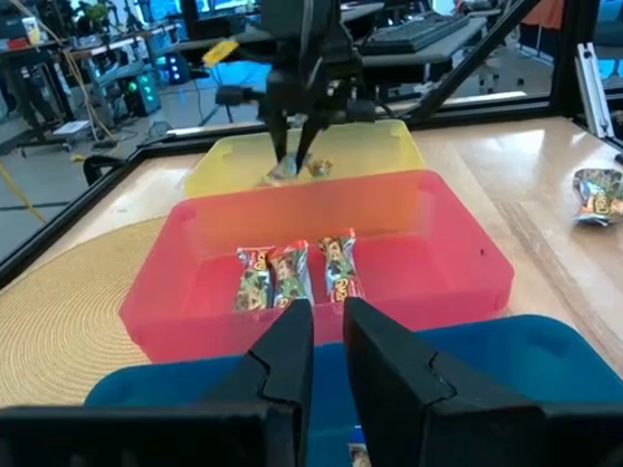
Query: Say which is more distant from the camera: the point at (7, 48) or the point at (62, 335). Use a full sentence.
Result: As for the point at (7, 48) and the point at (62, 335), the farther away is the point at (7, 48).
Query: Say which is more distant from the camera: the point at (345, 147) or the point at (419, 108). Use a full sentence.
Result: As for the point at (345, 147) and the point at (419, 108), the farther away is the point at (419, 108).
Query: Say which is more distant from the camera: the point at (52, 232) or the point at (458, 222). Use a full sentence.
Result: As for the point at (52, 232) and the point at (458, 222), the farther away is the point at (52, 232).
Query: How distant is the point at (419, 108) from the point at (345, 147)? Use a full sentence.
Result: The estimated distance from the point at (419, 108) to the point at (345, 147) is 24 centimetres.
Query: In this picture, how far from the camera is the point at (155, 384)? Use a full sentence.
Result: Measured from the camera, the point at (155, 384) is 22 centimetres away.
